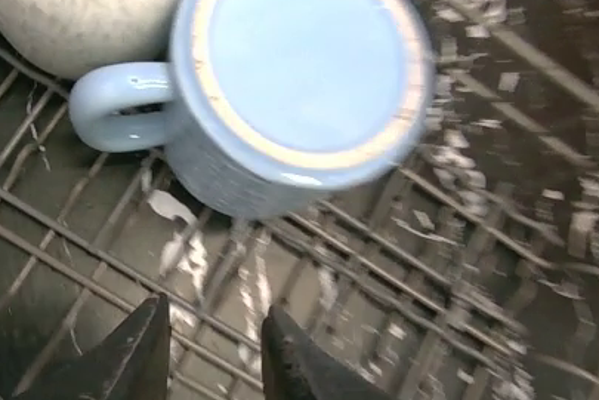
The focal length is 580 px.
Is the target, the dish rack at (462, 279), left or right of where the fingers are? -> right
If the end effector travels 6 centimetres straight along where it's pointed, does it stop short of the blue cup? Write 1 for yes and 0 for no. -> 1
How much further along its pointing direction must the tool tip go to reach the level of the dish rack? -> 11.0 centimetres
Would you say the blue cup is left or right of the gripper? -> right
